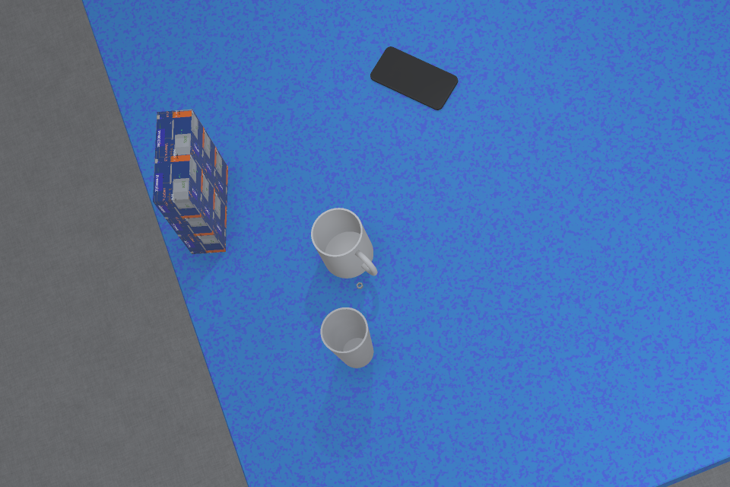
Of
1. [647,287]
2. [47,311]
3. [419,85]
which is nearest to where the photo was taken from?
[647,287]

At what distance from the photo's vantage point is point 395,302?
308.4cm

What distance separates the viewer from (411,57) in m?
3.234

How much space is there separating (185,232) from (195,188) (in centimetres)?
11.6

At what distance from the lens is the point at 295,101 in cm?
325.3

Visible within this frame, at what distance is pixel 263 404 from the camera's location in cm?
306.1

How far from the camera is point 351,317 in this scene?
9.842 feet

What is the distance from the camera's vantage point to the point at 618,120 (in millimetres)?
3130

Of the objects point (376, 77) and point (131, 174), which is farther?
point (131, 174)

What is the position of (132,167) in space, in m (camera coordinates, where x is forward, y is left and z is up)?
(4.303, 0.530, 0.174)

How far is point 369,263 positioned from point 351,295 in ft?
0.309

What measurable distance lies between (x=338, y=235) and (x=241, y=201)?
0.185 meters

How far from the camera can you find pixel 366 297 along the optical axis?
309.6 cm

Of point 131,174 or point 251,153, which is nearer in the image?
point 251,153

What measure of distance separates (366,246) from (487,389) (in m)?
0.306

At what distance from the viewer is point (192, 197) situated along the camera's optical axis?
2.979 metres

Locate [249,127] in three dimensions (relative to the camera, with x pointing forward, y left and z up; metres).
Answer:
(3.251, 0.200, 0.200)
